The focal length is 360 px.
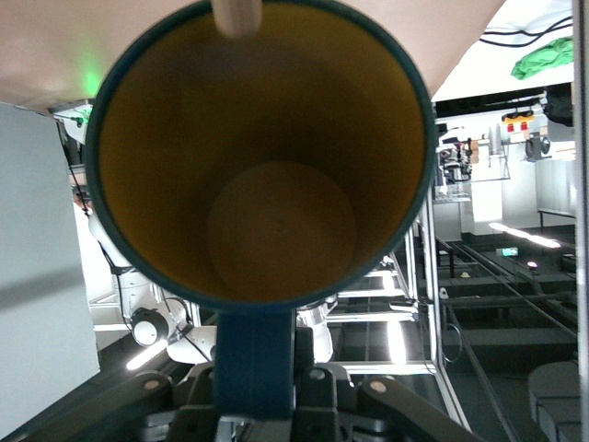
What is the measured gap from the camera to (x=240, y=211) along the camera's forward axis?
15.8cm

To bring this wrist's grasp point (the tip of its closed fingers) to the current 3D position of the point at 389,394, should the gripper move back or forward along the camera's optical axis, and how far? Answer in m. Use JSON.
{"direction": "back", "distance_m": 0.058}

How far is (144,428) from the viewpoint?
0.348 ft

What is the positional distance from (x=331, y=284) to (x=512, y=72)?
4.333ft

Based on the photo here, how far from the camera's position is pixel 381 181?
115 millimetres

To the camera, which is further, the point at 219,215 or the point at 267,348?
the point at 219,215

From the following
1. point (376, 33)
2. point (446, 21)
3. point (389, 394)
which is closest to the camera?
point (376, 33)

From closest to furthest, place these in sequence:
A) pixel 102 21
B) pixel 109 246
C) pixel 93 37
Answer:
pixel 102 21, pixel 93 37, pixel 109 246

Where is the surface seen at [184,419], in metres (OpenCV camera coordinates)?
(-0.028, 0.048, 0.088)

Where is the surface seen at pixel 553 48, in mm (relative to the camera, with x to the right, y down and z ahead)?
(693, -478, 958)

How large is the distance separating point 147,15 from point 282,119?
58.6 cm

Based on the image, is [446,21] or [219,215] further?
[446,21]

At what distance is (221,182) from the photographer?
0.153 meters

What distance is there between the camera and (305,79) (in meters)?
0.111

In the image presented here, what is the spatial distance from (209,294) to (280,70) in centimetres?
7.1

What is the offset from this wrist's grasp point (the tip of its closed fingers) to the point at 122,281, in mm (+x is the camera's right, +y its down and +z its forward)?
(-498, 102, 871)

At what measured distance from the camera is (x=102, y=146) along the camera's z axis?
8.6 centimetres

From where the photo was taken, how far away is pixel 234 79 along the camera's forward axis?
112mm

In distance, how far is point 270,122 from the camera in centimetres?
13.6

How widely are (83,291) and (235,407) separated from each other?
2.031 meters

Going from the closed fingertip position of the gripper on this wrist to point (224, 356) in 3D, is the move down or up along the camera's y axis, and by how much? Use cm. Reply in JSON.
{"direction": "up", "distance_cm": 2.8}

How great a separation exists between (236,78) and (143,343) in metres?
1.088

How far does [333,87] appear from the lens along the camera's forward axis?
110 millimetres

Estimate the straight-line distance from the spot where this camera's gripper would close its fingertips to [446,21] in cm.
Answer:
79.6

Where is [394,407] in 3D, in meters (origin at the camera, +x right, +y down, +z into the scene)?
(0.027, 0.051, 0.100)

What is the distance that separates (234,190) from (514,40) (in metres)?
1.000

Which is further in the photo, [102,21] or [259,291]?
[102,21]
